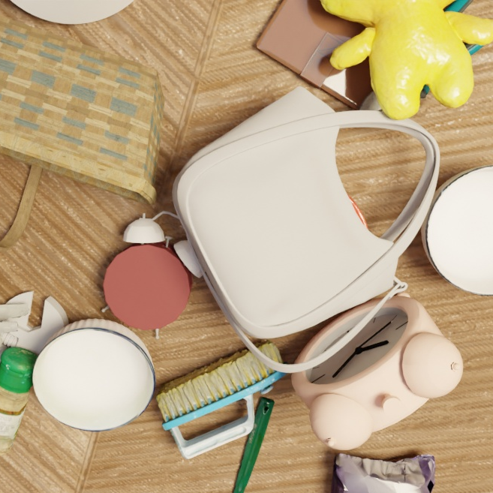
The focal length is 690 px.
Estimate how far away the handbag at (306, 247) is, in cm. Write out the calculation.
Opposite edges: (214, 299), (436, 141)
Actual size parallel to the image plane ~ 23.5 cm
Size in the image = sqrt((436 - 214)**2 + (299 - 141)**2) = 272 px
Distance from the camera = focal length * actual size / size in the image = 690 * 23.5 / 272 = 59.6 cm
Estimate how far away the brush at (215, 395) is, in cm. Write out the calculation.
Opposite edges: (163, 428), (284, 374)
Actual size parallel to the image plane ~ 13.1 cm
Size in the image = sqrt((284 - 163)**2 + (428 - 374)**2) = 133 px
Distance from the camera = focal length * actual size / size in the image = 690 * 13.1 / 133 = 68.0 cm
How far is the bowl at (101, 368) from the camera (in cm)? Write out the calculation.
Opposite edges: (32, 375), (155, 375)
Actual size parallel to the image plane ~ 12.2 cm
Size in the image = 155 - 32 = 123 px
Distance from the camera = focal length * actual size / size in the image = 690 * 12.2 / 123 = 68.4 cm
